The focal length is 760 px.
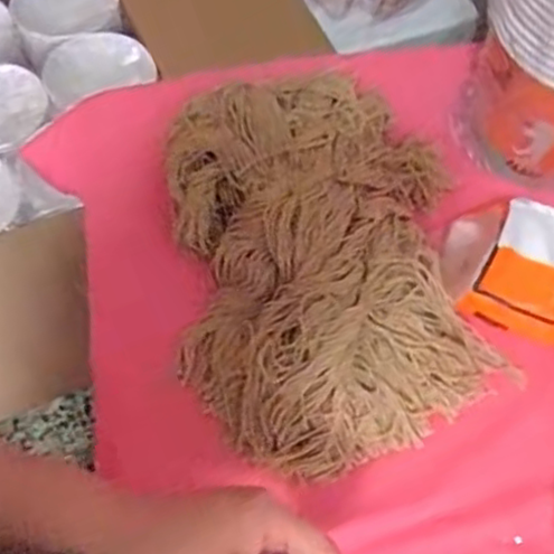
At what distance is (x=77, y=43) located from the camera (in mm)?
1112

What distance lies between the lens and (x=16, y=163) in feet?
3.272

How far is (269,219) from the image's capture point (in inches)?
22.39

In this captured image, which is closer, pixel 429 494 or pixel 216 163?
pixel 429 494

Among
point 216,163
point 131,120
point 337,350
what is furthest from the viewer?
point 131,120

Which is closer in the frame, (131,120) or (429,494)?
(429,494)

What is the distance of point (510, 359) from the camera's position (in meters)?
0.586

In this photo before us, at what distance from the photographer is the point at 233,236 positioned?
0.592 metres

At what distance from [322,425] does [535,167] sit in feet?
0.960

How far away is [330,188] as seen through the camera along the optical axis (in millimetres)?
568

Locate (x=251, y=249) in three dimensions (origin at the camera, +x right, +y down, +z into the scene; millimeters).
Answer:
(-19, -21, 577)

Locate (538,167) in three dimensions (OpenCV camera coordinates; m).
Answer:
(0.220, -0.092, 0.645)

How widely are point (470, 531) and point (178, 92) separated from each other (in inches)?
17.27

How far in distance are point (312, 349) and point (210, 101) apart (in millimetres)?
232

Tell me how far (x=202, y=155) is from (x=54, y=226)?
16.30 inches

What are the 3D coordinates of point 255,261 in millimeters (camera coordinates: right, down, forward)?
(-16, -12, 572)

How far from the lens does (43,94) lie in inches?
42.72

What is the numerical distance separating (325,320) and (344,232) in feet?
0.224

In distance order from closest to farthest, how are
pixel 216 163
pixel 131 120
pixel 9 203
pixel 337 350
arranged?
pixel 337 350
pixel 216 163
pixel 131 120
pixel 9 203

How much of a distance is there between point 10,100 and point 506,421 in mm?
835

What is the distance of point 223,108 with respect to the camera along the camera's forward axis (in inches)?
24.09

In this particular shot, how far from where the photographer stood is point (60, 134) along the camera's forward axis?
71.6 centimetres

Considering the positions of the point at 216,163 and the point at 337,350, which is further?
the point at 216,163
